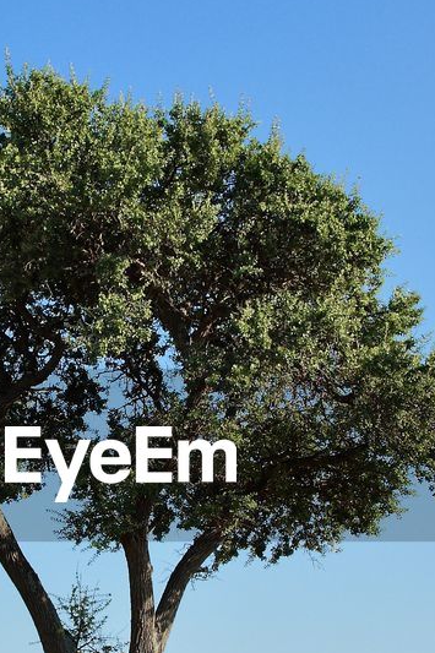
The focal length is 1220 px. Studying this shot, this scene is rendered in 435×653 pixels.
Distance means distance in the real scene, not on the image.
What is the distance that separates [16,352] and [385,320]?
443 cm

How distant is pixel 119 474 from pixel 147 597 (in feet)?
4.67

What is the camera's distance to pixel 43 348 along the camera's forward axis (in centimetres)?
1484

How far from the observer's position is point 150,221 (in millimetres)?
12980

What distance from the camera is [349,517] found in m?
15.0

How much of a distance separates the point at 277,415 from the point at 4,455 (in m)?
3.15

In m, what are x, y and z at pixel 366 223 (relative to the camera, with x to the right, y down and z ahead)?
(1.74, -1.19, 14.78)

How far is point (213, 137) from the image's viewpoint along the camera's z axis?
551 inches

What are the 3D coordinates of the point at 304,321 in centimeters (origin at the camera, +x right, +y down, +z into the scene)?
(91, -4, 1309)

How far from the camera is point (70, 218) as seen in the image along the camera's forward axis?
516 inches

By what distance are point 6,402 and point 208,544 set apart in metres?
2.98

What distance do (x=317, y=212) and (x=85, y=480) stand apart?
395cm

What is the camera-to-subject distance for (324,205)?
14.0 meters

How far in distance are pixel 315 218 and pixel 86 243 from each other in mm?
2534

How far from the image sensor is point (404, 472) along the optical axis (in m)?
14.2

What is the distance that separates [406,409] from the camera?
535 inches

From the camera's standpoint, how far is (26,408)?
14.9 meters

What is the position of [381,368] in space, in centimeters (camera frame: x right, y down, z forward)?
(177, 46, 1350)
